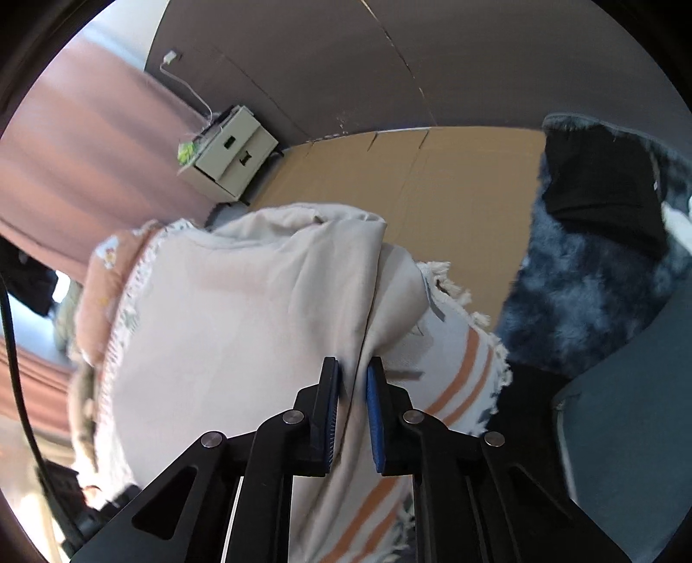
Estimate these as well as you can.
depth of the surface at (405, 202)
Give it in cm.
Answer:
I'd estimate 71.2 cm.
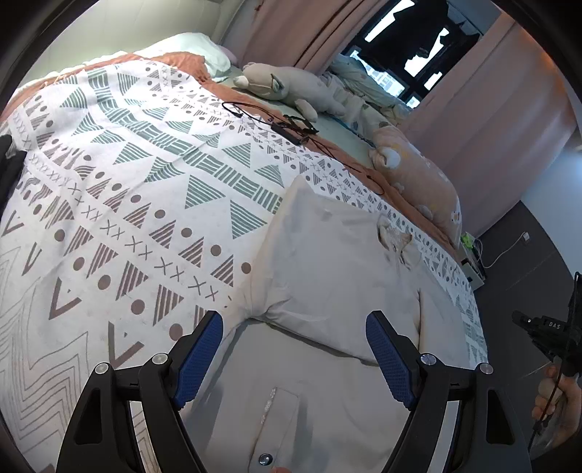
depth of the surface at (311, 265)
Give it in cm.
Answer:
I'd estimate 32.6 cm.
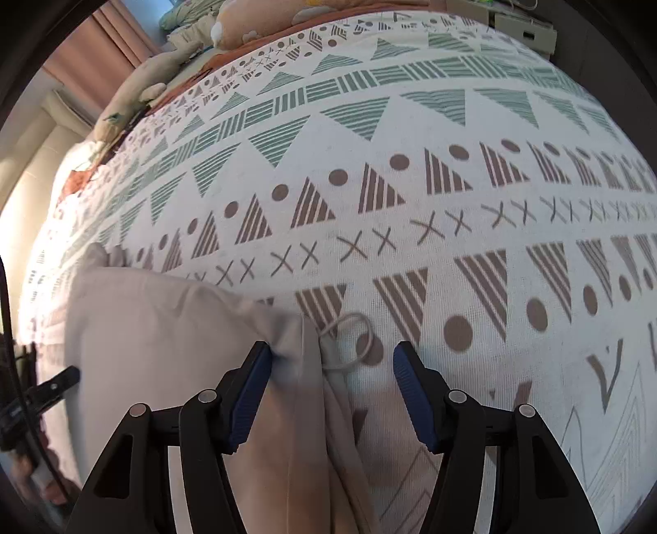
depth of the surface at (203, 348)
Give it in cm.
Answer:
I'd estimate 14.2 cm.
